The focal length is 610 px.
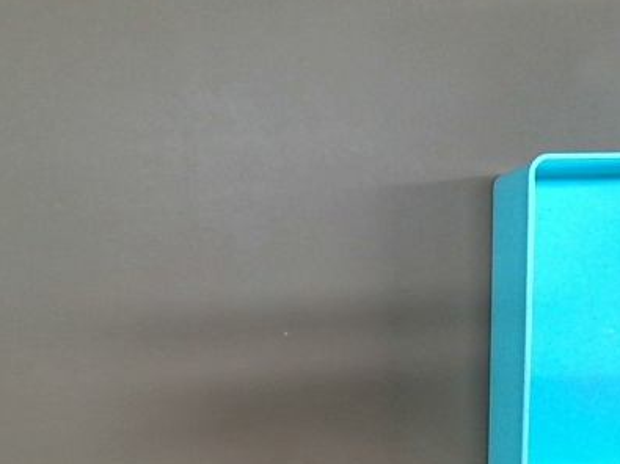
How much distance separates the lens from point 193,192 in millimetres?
555

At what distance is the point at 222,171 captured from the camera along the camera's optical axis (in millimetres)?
556

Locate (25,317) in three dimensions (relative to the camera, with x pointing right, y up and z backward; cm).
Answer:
(-26.6, -8.0, -54.8)

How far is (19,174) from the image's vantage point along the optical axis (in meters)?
0.545

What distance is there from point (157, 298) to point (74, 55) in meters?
0.230

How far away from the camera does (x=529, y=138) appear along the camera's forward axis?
571mm

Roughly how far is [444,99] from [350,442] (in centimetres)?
33.1

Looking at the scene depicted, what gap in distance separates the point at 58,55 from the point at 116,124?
0.259 ft

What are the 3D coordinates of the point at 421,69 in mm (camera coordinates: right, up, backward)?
(99, 144, -564)

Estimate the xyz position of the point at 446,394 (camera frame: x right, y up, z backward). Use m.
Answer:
(0.129, -0.155, -0.573)

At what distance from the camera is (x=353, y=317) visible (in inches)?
22.28

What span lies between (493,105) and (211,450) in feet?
1.359

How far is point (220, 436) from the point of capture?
562 mm

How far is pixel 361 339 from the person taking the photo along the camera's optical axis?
0.567 m

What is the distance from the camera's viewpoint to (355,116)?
56.2cm

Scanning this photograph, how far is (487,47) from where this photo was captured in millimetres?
567

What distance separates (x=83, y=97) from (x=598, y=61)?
1.526 ft

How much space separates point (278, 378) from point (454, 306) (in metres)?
0.178
